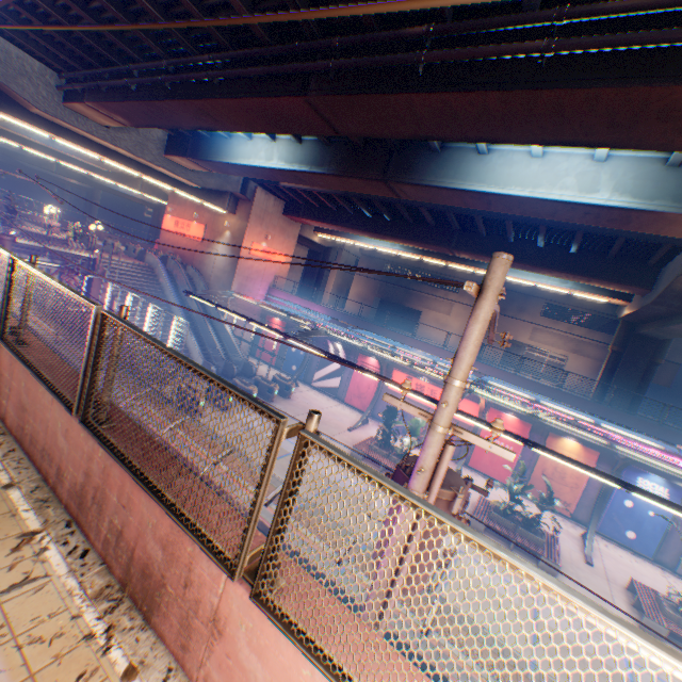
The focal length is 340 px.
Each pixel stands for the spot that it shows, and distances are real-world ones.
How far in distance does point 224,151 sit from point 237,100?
30.6ft

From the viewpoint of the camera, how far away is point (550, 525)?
62.6 feet

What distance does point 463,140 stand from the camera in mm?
9156

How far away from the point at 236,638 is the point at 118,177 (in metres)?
42.0

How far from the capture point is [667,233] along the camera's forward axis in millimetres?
10930

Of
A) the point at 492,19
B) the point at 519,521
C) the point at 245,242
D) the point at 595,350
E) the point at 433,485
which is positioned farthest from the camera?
the point at 595,350

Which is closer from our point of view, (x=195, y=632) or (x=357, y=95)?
(x=195, y=632)

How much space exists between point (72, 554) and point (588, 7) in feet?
35.0

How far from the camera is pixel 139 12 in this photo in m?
11.0

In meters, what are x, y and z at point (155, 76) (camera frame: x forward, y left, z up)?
(13.31, 7.26, 10.34)

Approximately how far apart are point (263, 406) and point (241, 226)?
3011 centimetres

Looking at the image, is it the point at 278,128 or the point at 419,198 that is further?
the point at 419,198

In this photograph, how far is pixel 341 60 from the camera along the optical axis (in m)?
8.48

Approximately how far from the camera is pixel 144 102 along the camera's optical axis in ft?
45.2

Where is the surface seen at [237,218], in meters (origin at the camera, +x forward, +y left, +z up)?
(29.59, 9.02, 10.59)

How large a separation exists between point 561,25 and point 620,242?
14443mm

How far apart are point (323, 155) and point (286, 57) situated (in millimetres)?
5922

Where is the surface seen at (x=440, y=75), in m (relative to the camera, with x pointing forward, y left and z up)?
(7.55, -2.21, 5.89)

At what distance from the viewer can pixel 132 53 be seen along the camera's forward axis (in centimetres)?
1284

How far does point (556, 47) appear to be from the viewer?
6129 mm

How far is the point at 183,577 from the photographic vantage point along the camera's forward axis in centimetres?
262

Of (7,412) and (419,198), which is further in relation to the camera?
(419,198)

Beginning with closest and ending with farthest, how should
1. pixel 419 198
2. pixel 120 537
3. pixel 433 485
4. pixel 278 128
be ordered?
pixel 120 537 → pixel 433 485 → pixel 278 128 → pixel 419 198
